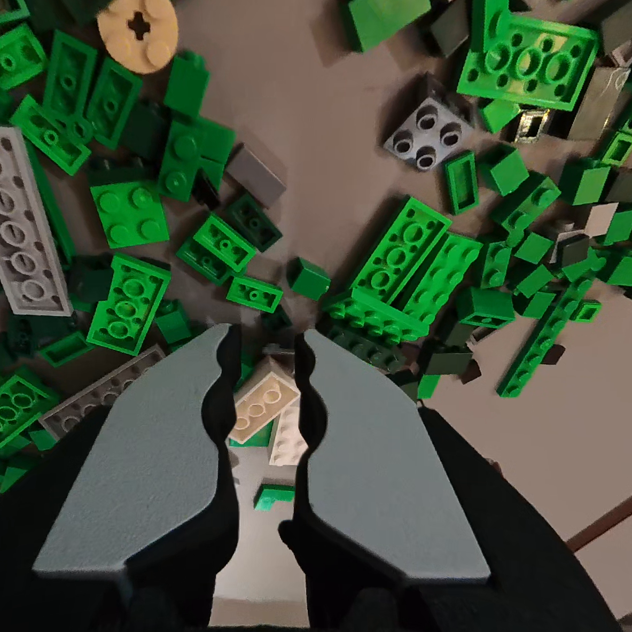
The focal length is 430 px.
The distance separating the tan round plate at (138, 25) and the cream white brick at (262, 399) is roughly 11 centimeters.
Comparing the long grey plate at (6, 219) with the cream white brick at (262, 399), the object at greater depth is the cream white brick.
The bright green plate at (128, 303) sits deeper in the scene than point (9, 24), by 3 centimeters.
Ranking point (592, 149) and point (281, 109) by depth, the farther comes out as point (592, 149).
From the lens, the tan round plate at (138, 25) is about 10 centimeters away.
The estimated distance from the long grey plate at (6, 219) to the bright green plate at (128, 303) is 4 centimeters.
In camera coordinates, point (312, 484) has a depth of 7 centimeters.
Looking through the camera, point (486, 26) is about 11 centimeters away.
